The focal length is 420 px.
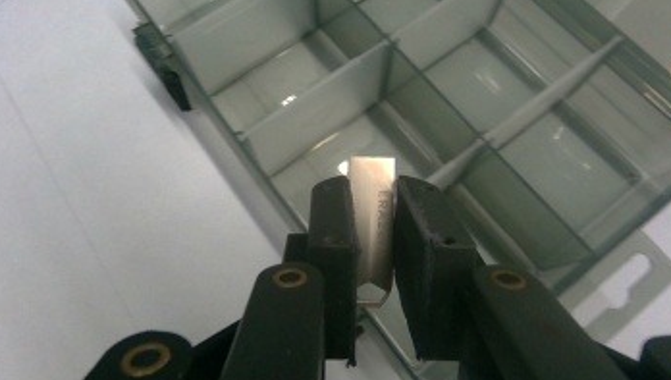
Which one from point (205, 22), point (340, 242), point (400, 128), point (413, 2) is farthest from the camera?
point (413, 2)

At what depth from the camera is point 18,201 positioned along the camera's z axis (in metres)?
0.175

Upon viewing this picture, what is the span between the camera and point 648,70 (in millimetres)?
142

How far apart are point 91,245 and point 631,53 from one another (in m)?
0.213

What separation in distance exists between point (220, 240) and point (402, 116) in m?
0.090

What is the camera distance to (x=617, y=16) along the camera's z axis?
0.196m

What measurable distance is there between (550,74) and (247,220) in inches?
5.74

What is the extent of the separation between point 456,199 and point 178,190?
11.4 centimetres

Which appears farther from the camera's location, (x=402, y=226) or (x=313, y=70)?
(x=313, y=70)

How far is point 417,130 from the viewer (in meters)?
0.173

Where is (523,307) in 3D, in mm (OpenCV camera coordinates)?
(29, 18, 63)

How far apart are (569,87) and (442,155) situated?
0.053 metres

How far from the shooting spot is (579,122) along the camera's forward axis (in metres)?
0.176

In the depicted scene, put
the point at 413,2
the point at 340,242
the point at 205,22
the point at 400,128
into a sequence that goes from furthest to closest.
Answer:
1. the point at 413,2
2. the point at 400,128
3. the point at 205,22
4. the point at 340,242

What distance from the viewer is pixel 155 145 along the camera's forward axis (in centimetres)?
18.1

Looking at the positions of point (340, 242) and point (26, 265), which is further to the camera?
point (26, 265)

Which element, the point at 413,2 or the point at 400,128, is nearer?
the point at 400,128

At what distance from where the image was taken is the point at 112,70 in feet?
0.636

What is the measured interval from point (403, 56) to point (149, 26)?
0.308 ft

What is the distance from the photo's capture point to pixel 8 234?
0.562ft

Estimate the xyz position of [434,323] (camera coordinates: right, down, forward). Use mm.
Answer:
(18, 24, 75)

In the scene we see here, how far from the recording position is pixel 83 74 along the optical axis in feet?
0.636

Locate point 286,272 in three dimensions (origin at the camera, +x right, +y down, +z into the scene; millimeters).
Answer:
(-9, 14, 72)
